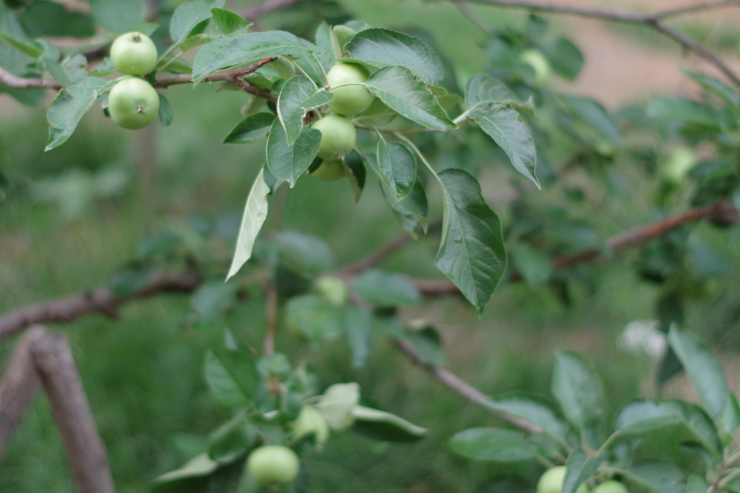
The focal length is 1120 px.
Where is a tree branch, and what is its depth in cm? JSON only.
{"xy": [621, 241], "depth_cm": 90.0}
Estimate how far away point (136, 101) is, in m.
0.566
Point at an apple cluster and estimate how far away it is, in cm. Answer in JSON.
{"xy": [337, 120], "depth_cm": 56.6}
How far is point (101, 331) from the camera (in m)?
1.292
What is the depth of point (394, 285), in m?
0.840
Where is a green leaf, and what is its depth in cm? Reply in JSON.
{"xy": [470, 239], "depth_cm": 59.2}
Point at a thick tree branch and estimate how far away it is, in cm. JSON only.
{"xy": [19, 323], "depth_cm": 92.1}
